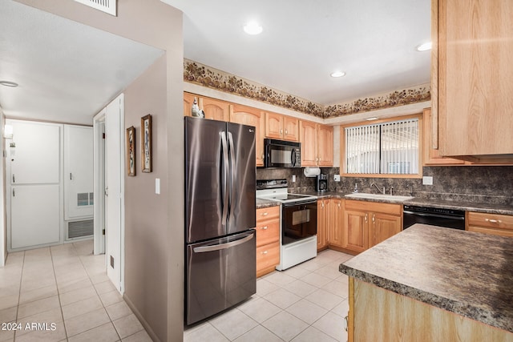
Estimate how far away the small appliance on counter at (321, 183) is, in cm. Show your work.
Opposite edges: (321, 173), (321, 192)
Physical size ≈ 35.0 cm
Size in pixels = 192 − 173 = 19 px
Focal length ≈ 240 px
Depth = focal length × physical size / size in pixels = 240 × 35.0 / 19 = 442.1 cm
